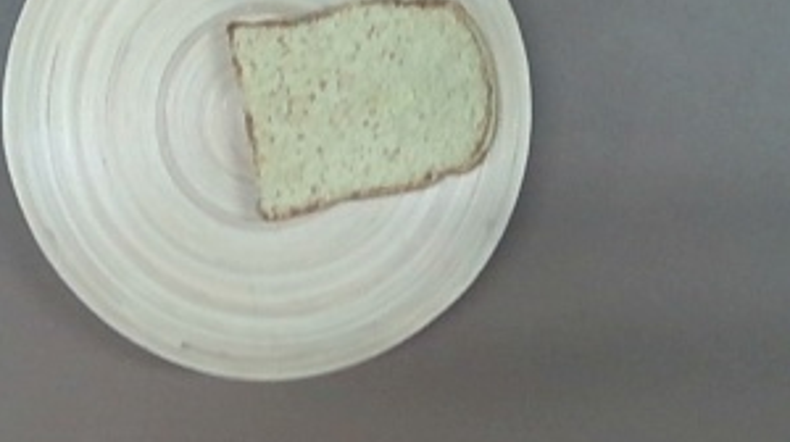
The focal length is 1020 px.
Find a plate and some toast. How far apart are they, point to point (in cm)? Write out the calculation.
Plate: at (117, 151), depth ≈ 61.0 cm
Toast: at (362, 106), depth ≈ 59.4 cm
Offset in the image plane ≈ 14.6 cm
Depth offset = 61.0 − 59.4 = 1.6 cm
Total distance = √(offset in the image plane² + depth offset²) = √(14.6² + 1.6²) = 14.7 cm
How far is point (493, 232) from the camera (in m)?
0.610
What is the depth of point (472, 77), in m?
0.582
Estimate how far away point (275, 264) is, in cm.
62.5
